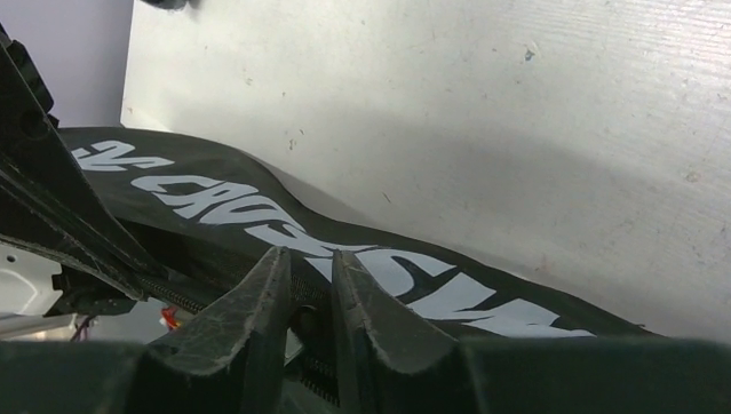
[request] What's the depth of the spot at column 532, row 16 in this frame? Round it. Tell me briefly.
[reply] Close to 26 cm.
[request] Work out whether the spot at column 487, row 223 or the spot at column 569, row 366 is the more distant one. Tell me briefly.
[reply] The spot at column 487, row 223, I'd say.
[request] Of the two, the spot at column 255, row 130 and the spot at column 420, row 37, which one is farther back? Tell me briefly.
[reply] That would be the spot at column 255, row 130.
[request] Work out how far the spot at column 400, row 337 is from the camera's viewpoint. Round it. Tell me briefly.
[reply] The spot at column 400, row 337 sits about 8 cm away.
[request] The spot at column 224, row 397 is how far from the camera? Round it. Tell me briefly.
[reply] Looks like 5 cm.
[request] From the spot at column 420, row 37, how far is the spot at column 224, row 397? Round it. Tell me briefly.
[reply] The distance is about 29 cm.
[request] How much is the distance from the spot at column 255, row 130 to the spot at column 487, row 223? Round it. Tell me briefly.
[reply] Straight line: 23 cm.
